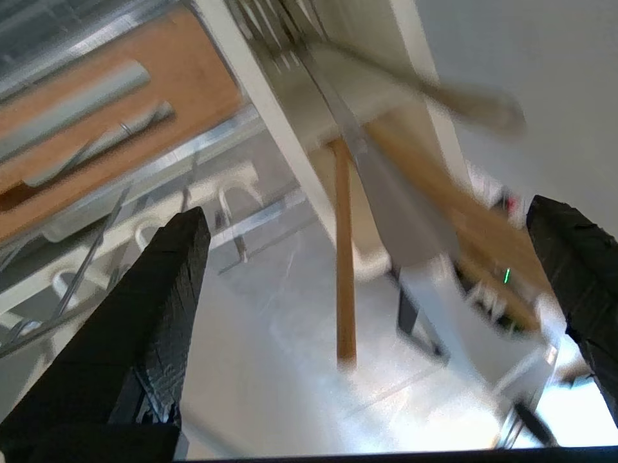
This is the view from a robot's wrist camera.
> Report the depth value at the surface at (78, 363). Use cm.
~7.3 cm
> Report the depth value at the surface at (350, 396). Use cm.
~114.9 cm
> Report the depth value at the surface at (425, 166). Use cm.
~22.3 cm
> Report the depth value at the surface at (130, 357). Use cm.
~7.3 cm
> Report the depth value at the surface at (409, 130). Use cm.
~21.5 cm
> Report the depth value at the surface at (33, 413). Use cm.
~6.5 cm
